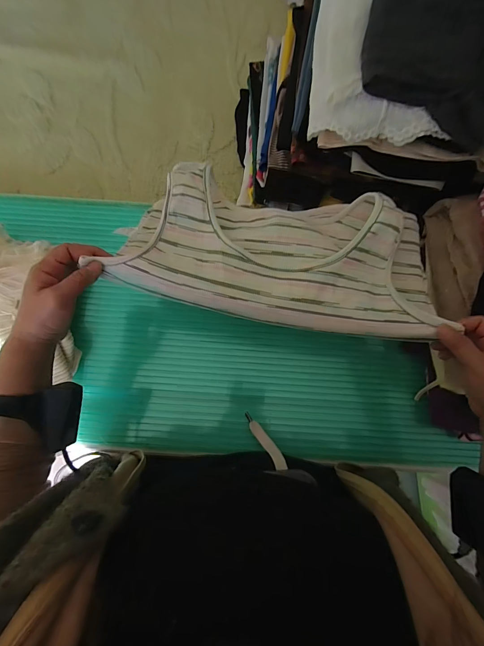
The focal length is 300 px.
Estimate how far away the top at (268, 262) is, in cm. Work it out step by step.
Opposite edges: (79, 265), (458, 325)
Physical span: about 46.1 cm
Apparent span = sqrt((458 - 79)^2 + (325 - 265)^2) = 384 px
Distance = focal length * physical span / apparent span = 300 * 46.1 / 384 = 36.0 cm
